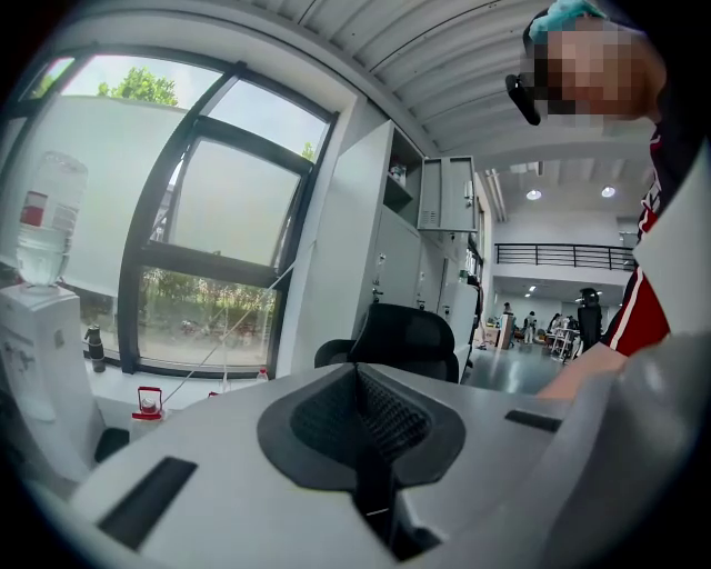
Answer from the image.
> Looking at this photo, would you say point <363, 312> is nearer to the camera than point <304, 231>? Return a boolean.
true
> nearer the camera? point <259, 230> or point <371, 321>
point <371, 321>
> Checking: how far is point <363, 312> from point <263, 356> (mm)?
1033 millimetres
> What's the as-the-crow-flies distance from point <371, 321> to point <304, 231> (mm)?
809 millimetres
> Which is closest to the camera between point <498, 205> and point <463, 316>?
point <463, 316>
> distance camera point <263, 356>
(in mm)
1118 millimetres
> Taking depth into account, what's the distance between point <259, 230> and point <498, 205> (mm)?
7072 millimetres
